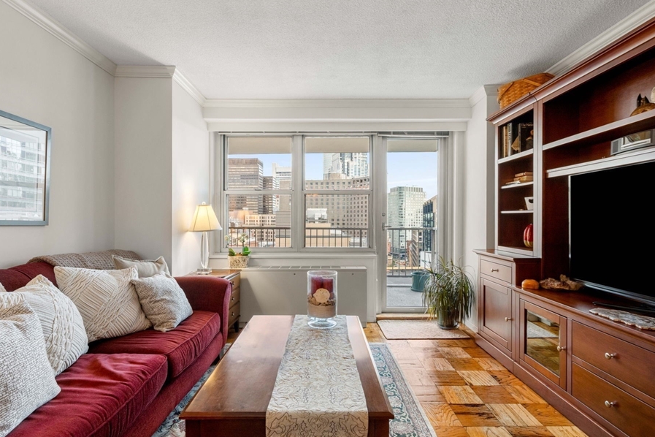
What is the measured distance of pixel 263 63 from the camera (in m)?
3.08

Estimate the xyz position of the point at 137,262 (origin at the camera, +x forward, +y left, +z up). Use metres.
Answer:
(2.66, 1.38, -0.32)

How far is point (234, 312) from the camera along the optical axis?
3659mm

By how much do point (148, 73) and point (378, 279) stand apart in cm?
319

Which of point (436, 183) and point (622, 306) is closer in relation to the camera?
point (622, 306)

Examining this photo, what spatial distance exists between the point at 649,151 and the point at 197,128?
12.1 feet

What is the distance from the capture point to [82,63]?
2.80 meters

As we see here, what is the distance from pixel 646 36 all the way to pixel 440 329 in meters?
2.91

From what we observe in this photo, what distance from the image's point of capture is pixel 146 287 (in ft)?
7.41

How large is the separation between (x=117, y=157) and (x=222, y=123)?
51.1 inches

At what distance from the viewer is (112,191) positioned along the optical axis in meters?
3.20

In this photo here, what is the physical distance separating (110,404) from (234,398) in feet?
1.63

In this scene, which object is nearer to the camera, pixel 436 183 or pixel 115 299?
pixel 115 299

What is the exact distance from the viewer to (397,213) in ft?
14.7

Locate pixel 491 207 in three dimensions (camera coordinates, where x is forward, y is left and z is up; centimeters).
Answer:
(367, -160, 11)

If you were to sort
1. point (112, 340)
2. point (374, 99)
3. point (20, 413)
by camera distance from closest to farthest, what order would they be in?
1. point (20, 413)
2. point (112, 340)
3. point (374, 99)

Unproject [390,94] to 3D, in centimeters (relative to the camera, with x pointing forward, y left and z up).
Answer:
(388, -66, 130)

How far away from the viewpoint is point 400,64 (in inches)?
123

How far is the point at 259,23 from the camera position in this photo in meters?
2.42

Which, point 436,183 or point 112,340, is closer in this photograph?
point 112,340

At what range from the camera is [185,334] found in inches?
87.3

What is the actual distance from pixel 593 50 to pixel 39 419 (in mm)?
3813

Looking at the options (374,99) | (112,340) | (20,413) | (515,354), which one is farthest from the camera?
(374,99)
